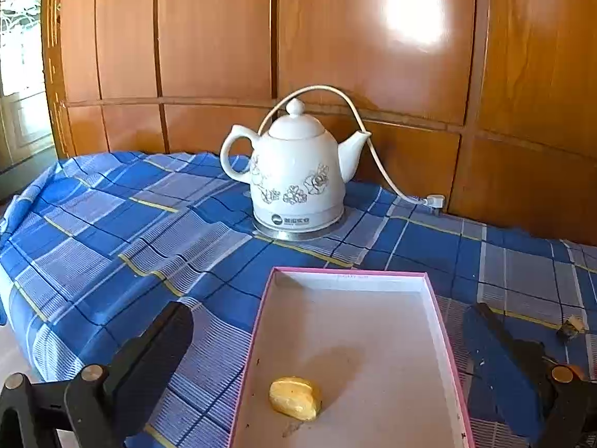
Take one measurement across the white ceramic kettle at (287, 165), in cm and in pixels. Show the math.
Real size ≈ 18.2 cm
Edges: (261, 223), (311, 116)
Size in pixels = sqrt((311 - 261)^2 + (223 - 116)^2) = 118 px
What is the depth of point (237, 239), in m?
0.481
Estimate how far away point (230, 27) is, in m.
0.600
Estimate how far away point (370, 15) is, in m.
0.487
